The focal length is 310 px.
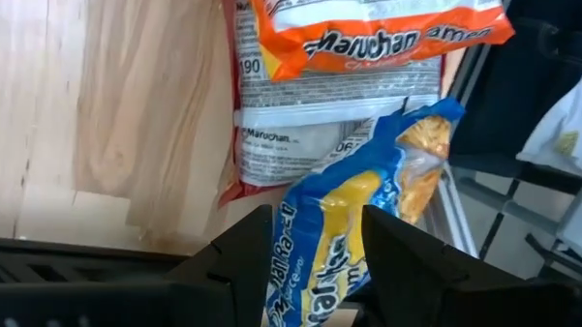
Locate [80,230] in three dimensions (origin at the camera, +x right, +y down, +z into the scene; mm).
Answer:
(-111, 36, 163)

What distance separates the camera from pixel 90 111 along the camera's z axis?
0.149 m

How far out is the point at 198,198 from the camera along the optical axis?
184mm

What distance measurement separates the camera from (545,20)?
421 mm

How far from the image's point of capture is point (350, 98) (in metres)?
0.150

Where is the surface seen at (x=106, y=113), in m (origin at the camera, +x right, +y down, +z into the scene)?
(-0.091, -0.024, 0.152)

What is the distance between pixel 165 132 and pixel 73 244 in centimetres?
7.6

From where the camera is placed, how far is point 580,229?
444 mm

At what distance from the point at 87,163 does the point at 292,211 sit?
4.18 inches

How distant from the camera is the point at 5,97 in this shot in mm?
134

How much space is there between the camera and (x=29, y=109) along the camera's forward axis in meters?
0.139

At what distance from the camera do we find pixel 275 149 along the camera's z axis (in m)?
0.150

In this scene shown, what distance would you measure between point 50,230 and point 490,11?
0.231 m

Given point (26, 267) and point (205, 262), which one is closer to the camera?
point (205, 262)

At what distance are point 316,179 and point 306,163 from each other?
0.019m

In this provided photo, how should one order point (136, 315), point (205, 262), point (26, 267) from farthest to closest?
point (26, 267), point (205, 262), point (136, 315)

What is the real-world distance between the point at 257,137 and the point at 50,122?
0.316ft

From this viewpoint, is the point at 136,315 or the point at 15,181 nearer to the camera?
the point at 136,315

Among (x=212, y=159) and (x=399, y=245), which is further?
(x=212, y=159)

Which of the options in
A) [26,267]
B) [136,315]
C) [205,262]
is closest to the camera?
[136,315]

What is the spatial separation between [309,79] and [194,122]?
69mm

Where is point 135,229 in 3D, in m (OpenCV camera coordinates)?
(-0.088, 0.037, 0.175)

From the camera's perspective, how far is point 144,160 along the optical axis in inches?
6.52
